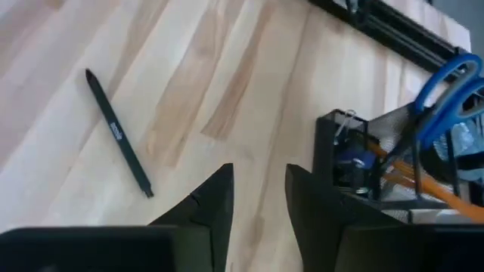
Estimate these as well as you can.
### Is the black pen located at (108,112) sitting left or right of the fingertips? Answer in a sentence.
Compared with the jaws, the black pen located at (108,112) is off to the left.

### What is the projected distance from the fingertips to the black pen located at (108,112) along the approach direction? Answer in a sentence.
The along-axis distance from the fingertips to the black pen located at (108,112) works out to 139 mm.

